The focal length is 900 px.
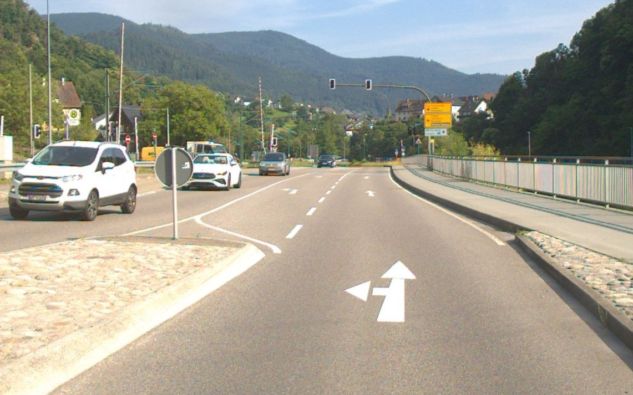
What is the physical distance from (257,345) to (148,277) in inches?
103

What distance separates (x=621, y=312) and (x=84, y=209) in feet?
44.8

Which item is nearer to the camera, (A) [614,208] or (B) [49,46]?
(A) [614,208]

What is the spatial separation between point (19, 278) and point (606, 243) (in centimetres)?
881

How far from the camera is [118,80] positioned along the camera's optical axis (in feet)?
247

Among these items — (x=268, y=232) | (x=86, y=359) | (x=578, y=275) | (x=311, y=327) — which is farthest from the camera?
(x=268, y=232)

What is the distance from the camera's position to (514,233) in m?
17.3

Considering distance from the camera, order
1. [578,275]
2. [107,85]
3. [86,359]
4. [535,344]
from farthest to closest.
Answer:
[107,85] > [578,275] > [535,344] > [86,359]

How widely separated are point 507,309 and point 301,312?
2.14 metres

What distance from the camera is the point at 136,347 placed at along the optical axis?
6.87 meters

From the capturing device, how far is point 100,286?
884 centimetres

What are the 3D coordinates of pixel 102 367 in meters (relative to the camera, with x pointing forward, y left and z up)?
(6.35, 1.49, -1.13)

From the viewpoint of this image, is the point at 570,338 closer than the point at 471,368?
No

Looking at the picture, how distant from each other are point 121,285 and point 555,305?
4.41 metres

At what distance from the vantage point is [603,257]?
12.1m

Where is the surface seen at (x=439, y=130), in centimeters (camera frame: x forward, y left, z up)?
(7266, -1001, 523)

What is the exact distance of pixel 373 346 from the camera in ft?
23.1

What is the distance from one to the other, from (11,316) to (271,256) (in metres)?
6.26

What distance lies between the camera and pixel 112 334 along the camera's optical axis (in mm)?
7013

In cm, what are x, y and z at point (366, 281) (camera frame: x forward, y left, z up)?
(1079, -61, -96)

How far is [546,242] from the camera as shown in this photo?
14.2 meters

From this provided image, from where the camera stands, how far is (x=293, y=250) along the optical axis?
1418 centimetres

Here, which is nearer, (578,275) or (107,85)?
(578,275)
